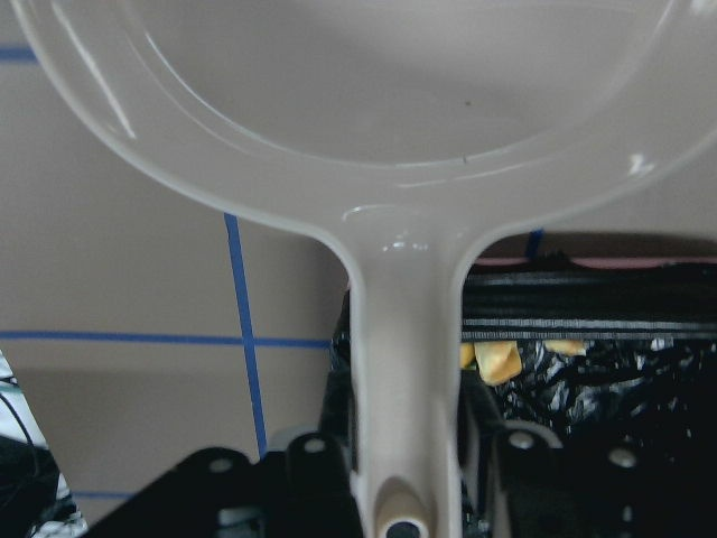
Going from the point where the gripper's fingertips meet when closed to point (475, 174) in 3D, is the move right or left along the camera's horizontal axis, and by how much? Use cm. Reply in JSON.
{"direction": "right", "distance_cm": 2.7}

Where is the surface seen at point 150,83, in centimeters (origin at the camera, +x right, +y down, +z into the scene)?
(-7.1, -6.0, 17.1)

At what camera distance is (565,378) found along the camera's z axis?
1.434 feet

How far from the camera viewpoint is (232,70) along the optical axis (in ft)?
0.60

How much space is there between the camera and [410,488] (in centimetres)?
14.2

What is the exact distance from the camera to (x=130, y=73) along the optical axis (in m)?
0.17

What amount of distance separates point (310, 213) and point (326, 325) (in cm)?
34.0

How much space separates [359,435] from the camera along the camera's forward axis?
0.469ft

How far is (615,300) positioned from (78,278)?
0.44m

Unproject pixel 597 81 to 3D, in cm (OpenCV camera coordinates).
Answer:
(8.1, -6.6, 18.5)

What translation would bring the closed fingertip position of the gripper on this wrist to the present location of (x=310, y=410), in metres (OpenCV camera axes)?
(-0.072, 0.113, 0.395)

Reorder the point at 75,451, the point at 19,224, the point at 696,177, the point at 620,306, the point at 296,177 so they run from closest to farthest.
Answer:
1. the point at 296,177
2. the point at 620,306
3. the point at 696,177
4. the point at 19,224
5. the point at 75,451

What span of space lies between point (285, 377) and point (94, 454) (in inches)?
10.73

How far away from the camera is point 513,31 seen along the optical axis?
18.0 centimetres

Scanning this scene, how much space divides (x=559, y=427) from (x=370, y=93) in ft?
1.25

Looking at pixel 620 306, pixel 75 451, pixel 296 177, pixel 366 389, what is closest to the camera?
pixel 366 389

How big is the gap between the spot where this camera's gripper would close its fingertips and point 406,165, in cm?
8.4

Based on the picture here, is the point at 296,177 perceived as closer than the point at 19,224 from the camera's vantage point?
Yes

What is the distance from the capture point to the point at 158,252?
1.488ft

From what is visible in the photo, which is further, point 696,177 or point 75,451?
point 75,451

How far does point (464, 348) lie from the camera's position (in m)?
0.41

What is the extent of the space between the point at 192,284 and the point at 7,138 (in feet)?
0.59

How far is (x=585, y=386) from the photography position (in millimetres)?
441

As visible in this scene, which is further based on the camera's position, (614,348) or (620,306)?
(614,348)

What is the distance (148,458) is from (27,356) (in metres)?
0.18

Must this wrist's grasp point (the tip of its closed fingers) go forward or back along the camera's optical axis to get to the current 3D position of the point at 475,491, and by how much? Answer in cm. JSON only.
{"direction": "back", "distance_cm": 3.4}

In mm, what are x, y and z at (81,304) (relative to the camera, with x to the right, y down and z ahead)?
(-267, 34, 488)
